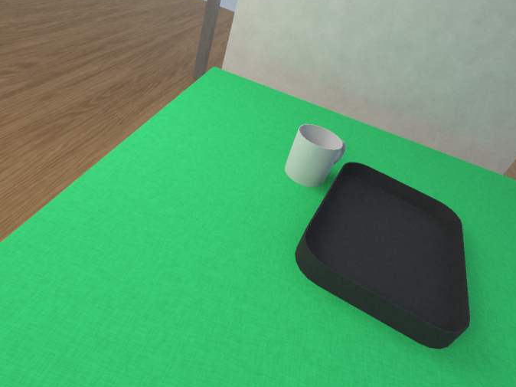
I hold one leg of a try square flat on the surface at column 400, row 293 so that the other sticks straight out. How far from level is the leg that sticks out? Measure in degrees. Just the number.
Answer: 90
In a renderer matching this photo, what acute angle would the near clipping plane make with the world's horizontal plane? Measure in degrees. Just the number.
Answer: 54
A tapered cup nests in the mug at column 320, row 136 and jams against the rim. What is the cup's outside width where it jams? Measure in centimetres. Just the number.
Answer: 7.8
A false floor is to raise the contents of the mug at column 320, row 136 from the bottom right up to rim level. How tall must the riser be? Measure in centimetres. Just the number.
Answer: 7.9
